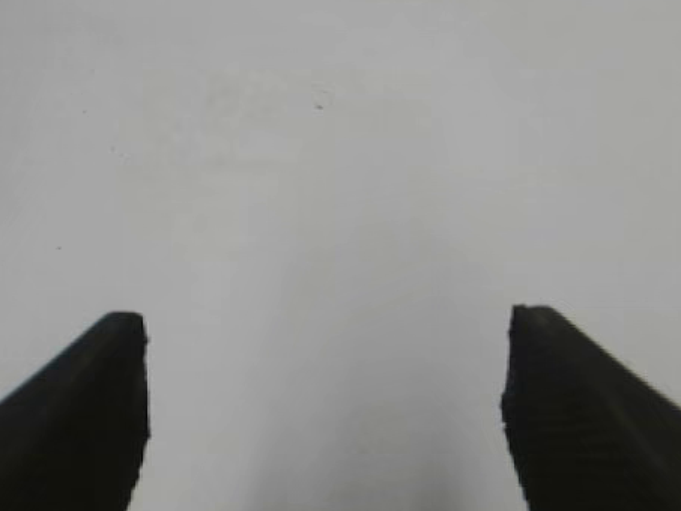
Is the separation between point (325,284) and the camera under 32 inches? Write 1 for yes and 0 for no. 1
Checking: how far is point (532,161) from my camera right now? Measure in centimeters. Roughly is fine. I'd say 45 centimeters.
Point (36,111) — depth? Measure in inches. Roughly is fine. 18 inches, roughly.
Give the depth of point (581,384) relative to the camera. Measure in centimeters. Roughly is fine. I'd estimate 9 centimeters.
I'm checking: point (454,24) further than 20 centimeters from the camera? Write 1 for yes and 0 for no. 1
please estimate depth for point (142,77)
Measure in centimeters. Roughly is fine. Around 47 centimeters.
